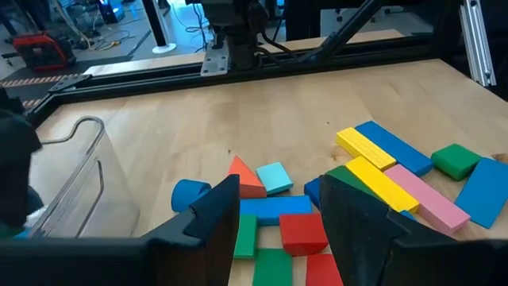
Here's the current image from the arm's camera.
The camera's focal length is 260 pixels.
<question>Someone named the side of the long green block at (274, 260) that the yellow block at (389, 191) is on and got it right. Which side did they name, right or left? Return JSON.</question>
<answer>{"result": "right"}</answer>
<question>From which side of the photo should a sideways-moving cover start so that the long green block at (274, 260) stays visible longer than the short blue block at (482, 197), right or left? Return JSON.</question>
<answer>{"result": "right"}</answer>
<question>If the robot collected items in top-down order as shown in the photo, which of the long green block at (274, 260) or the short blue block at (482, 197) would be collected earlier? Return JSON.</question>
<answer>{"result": "the short blue block"}</answer>
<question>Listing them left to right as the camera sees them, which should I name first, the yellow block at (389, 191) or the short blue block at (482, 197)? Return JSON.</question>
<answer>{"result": "the yellow block"}</answer>
